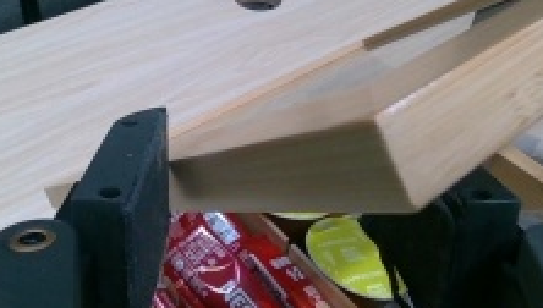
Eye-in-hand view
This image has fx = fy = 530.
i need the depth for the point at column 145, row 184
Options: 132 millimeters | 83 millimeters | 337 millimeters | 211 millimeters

83 millimeters

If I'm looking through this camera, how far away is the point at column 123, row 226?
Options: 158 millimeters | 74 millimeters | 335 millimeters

74 millimeters

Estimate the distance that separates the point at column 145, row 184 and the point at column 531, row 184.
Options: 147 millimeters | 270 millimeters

270 millimeters

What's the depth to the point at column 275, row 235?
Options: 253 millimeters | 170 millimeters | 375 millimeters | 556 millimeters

253 millimeters

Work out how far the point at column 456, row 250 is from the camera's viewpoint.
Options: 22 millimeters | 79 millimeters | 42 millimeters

79 millimeters

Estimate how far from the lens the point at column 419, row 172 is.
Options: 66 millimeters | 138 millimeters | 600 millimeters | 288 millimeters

66 millimeters

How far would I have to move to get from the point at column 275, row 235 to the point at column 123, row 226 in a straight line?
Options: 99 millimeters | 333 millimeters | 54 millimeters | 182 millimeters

182 millimeters

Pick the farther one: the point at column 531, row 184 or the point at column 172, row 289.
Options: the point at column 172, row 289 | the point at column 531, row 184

the point at column 531, row 184

